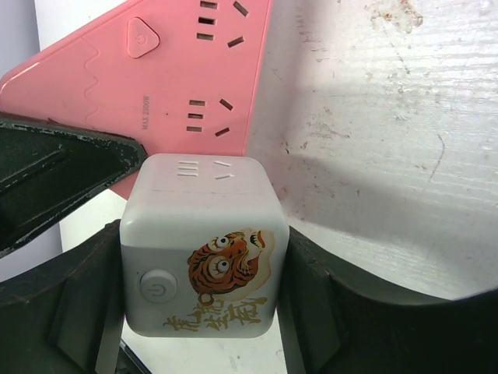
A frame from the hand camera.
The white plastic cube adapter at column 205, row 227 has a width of 2 in.
